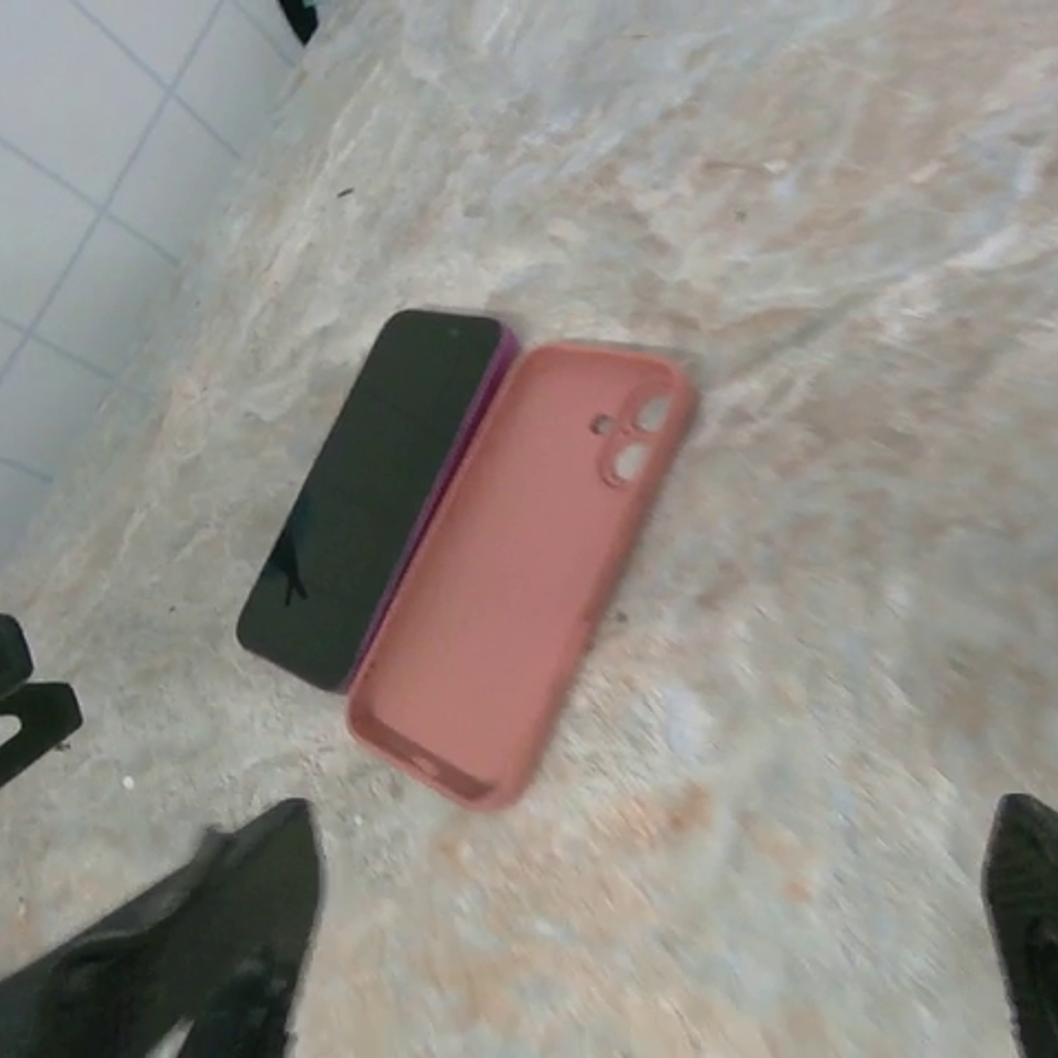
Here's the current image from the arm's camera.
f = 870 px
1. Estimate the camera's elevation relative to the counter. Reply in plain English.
It's 218 millimetres up.
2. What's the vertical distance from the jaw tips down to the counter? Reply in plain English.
I'd estimate 127 millimetres.
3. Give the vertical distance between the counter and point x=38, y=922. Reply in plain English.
It's 0 millimetres up.
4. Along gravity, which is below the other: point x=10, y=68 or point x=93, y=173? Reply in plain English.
It's point x=93, y=173.
